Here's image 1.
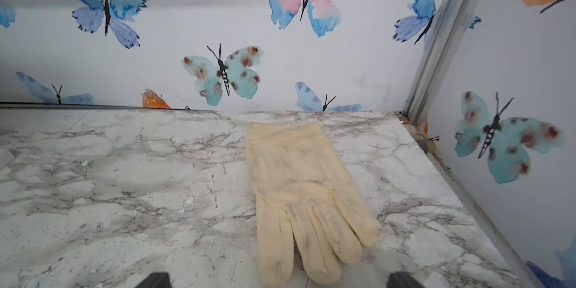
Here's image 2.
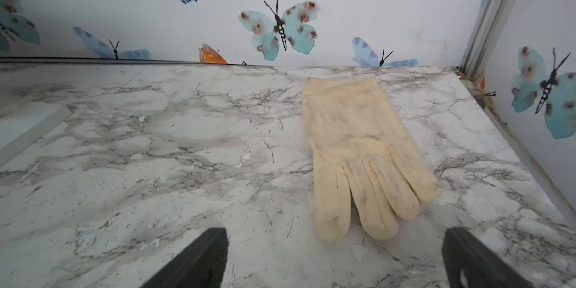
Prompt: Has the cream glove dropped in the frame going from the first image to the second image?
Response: no

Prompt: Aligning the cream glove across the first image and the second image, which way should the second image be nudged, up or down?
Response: down

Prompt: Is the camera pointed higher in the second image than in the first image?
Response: no

